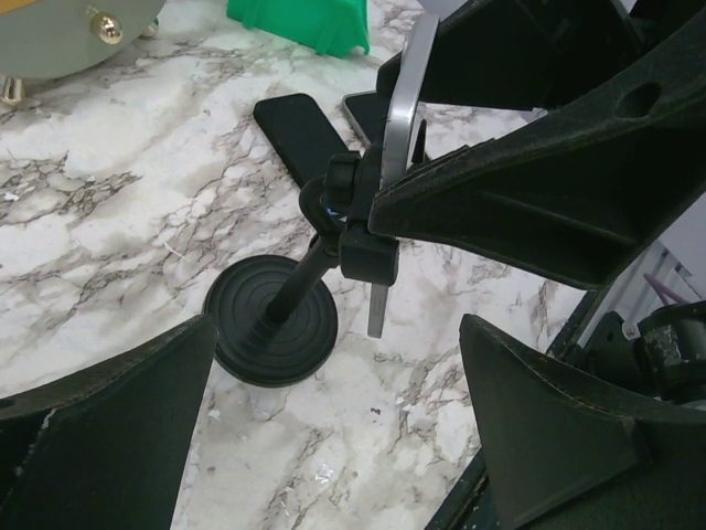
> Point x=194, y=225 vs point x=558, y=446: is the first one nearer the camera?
nope
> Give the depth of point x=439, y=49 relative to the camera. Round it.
0.17 meters
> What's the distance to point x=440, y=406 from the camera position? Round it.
0.40 meters
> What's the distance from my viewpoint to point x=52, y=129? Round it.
0.36 meters
